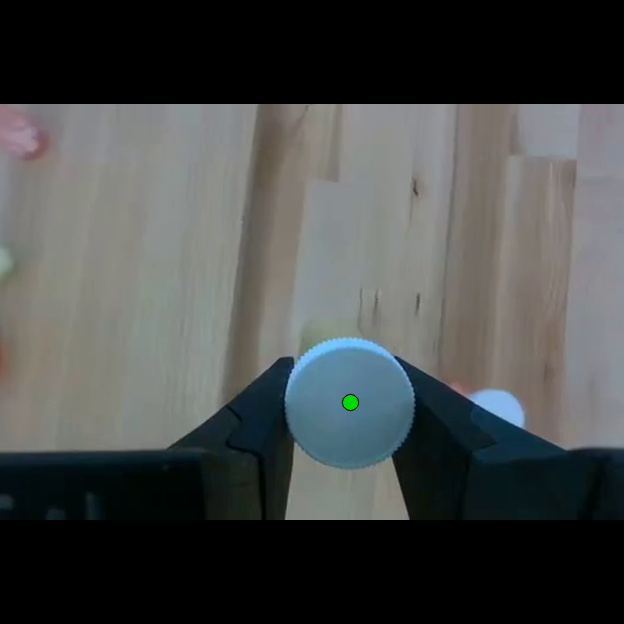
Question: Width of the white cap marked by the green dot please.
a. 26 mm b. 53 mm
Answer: a.

